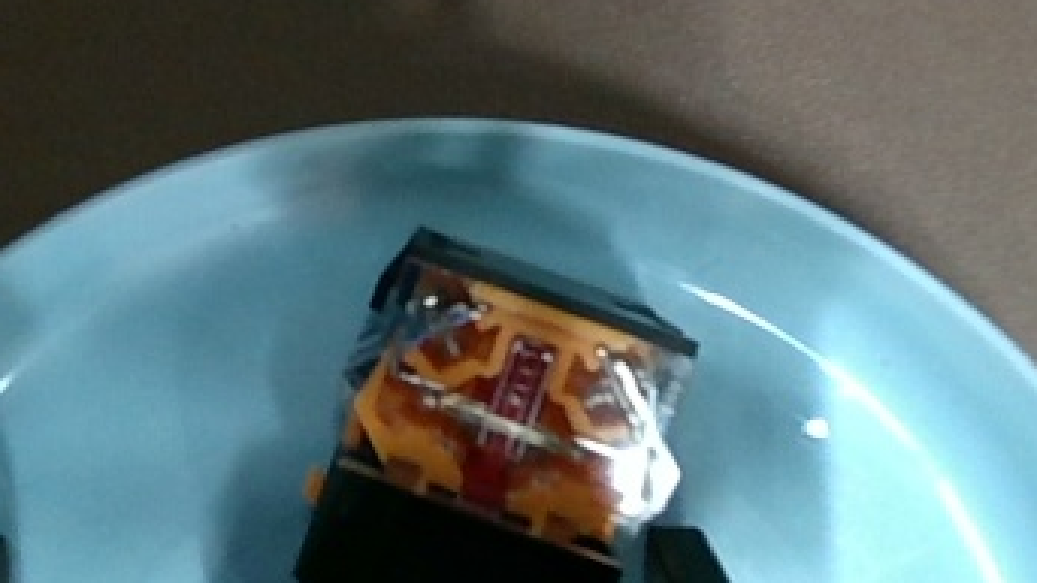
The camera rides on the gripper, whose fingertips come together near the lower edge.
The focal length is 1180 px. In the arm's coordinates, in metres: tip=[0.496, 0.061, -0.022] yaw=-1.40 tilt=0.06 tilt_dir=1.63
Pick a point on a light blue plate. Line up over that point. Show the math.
Light blue plate: at (116, 400)
Where the gripper would land: (332, 567)
Error right in the image ≈ -0.024 m
Error up in the image ≈ 0.030 m
Image right, in the arm's axes = (cos(yaw), sin(yaw)) = (cos(-1.40), sin(-1.40)) = (0.170, -0.985)
Image up, in the arm's axes = (-sin(yaw), cos(yaw)) = (0.985, 0.170)
Move = error right × image right + error up × image up = -0.024 × (0.170, -0.985) + 0.030 × (0.985, 0.170) = (0.025, 0.029) m
New position = tip + move = (0.496, 0.061) + (0.025, 0.029) = (0.521, 0.090) m
Distance to move = √(0.025² + 0.029²) = 0.038 m
Lined up to begin with (within 0.02 m)? 0.038 ≥ 0.02, so no
